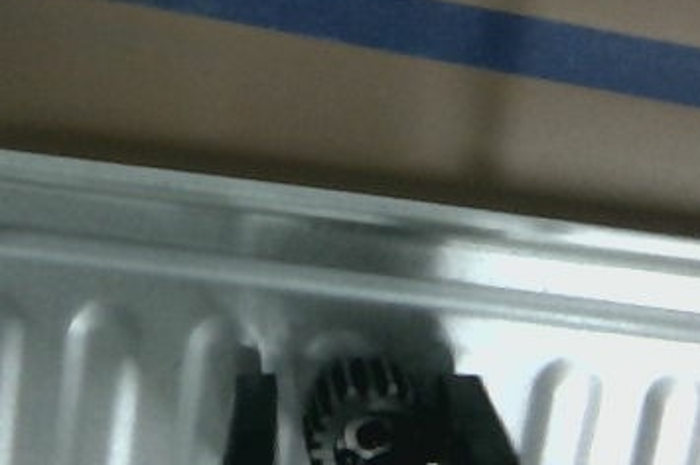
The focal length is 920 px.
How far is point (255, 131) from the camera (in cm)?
15.4
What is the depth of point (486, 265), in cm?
15.5
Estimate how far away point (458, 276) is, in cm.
15.5
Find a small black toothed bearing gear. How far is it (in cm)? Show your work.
Position in the image: (365, 428)
Edge pixels: (307, 437), (423, 424)
Apparent size = √((423 − 307)² + (437 − 424)²) = 117 px
Physical size ≈ 1.9 cm
Depth = focal length × physical size ÷ apparent size = 920 × 1.9 ÷ 117 = 14.9 cm
